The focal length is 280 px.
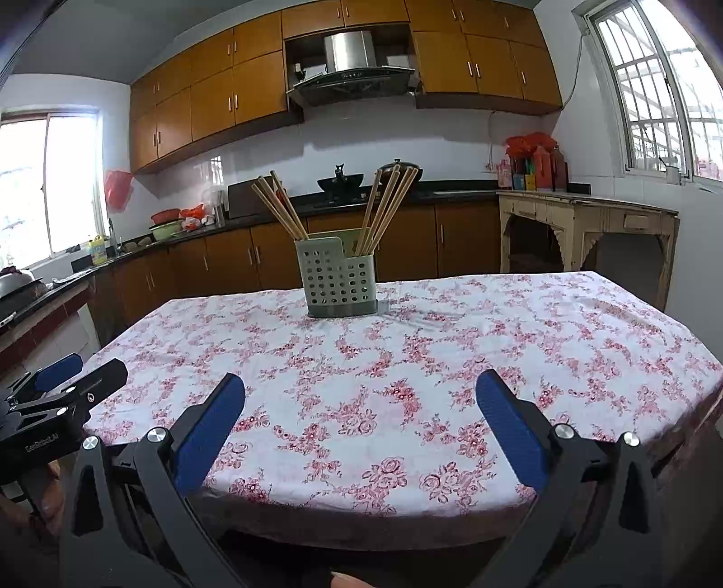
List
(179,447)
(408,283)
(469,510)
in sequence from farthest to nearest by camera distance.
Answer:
(408,283)
(469,510)
(179,447)

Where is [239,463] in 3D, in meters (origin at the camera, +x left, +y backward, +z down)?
(0.115, -0.211, 0.160)

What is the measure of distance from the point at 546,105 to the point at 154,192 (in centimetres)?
353.3

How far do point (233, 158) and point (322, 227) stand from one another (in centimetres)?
122.7

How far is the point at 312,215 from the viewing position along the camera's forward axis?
1.591m

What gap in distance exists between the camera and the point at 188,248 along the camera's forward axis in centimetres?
170.6

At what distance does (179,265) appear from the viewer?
69.24 inches

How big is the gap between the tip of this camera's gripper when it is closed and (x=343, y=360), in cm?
24.6

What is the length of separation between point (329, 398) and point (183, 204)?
8.790 ft

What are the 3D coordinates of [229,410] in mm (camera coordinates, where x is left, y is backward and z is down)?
(53, -95, 46)

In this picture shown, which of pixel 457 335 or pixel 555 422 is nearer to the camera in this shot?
pixel 555 422

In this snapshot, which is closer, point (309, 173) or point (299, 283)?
point (299, 283)

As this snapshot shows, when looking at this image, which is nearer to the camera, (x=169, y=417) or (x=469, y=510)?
(x=469, y=510)

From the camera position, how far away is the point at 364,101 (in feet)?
5.884

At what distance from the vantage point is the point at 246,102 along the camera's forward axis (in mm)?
1504

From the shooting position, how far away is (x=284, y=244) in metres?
1.662

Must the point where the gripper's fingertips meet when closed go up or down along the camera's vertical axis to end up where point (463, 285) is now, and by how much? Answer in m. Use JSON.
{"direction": "up", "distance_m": 0.055}

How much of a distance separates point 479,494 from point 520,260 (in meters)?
1.382

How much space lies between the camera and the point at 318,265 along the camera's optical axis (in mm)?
466

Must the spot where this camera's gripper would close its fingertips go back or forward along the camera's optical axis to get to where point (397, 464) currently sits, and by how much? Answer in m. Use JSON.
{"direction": "forward", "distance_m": 0.077}

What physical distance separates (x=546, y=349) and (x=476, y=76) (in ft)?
6.300

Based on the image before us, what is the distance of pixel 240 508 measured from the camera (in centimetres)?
18.1

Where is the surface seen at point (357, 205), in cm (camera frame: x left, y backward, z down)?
(2.4, -154.4, -50.7)

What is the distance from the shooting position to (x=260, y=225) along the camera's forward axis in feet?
5.335

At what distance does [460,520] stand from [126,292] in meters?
1.948

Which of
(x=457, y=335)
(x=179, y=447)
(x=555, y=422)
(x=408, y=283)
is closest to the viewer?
(x=179, y=447)

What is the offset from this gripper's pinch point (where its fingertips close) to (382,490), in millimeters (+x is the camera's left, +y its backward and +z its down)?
(-16, -53, 120)
